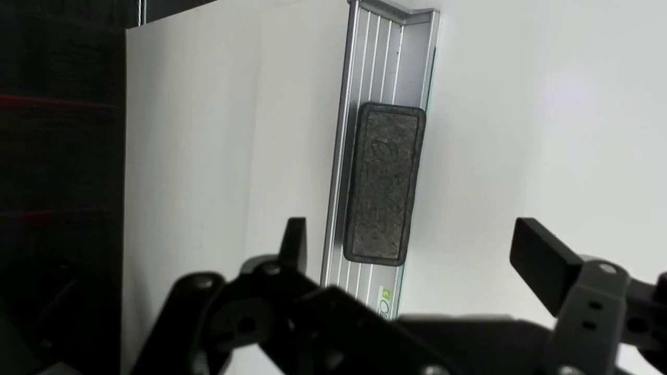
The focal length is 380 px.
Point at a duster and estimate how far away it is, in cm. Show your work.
Pixel: (385, 184)
Edges: (372, 263), (393, 105)
Span in pixels = sqrt((393 - 372)^2 + (263 - 105)^2) = 159 px
Actual span: about 13.3 cm
Depth = focal length * actual span / span in pixels = 380 * 13.3 / 159 = 31.8 cm
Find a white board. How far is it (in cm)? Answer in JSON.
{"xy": [484, 157], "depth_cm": 31.4}
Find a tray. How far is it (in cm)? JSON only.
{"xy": [385, 73], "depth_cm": 33.5}
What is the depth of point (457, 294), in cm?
34.0
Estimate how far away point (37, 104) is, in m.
0.971
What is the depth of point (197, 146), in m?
0.661
